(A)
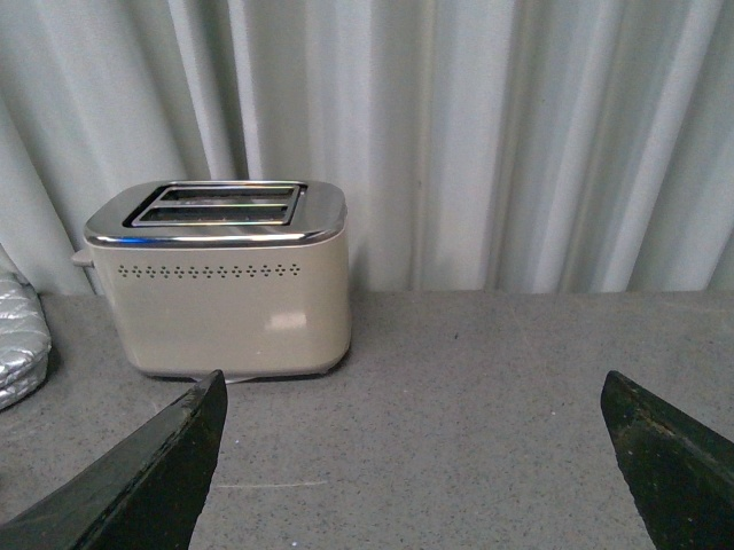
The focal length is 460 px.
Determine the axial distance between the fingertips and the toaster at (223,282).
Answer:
29.4 centimeters
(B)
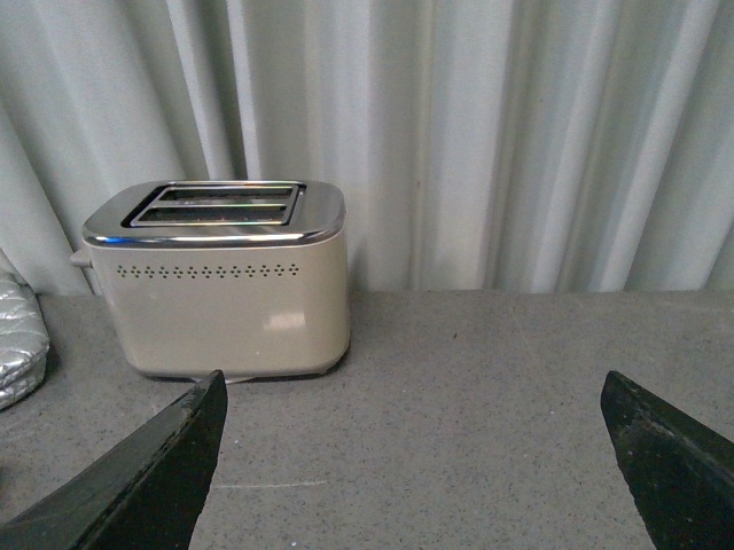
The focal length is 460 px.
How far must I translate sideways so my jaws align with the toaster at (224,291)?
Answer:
14.5 centimeters to the left
